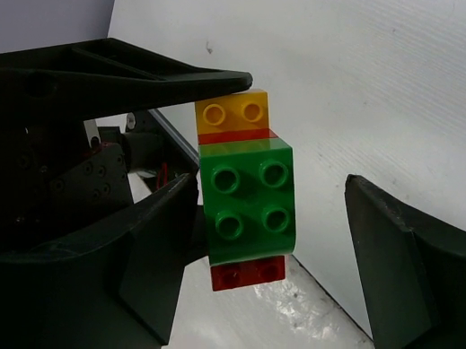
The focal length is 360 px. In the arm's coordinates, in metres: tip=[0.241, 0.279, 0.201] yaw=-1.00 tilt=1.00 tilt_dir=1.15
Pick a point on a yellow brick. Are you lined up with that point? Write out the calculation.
Yellow brick: at (240, 111)
Going straight down, the gripper lands at: (425, 142)
Gap right in the picture ~ -0.011 m
Gap up in the picture ~ 0.029 m
Picture right, in the arm's axes = (cos(yaw), sin(yaw)) = (cos(-1.00), sin(-1.00)) = (0.540, -0.841)
Picture up, in the arm's axes = (-sin(yaw), cos(yaw)) = (0.841, 0.540)
Move = gap right * picture right + gap up * picture up = -0.011 * (0.540, -0.841) + 0.029 * (0.841, 0.540) = (0.018, 0.025) m
Target = tip + move = (0.241, 0.279) + (0.018, 0.025) = (0.259, 0.304) m
Length of the move = sqrt(0.018**2 + 0.025**2) = 0.031 m
Lined up (within 0.02 m)? 0.031 >= 0.02, so no
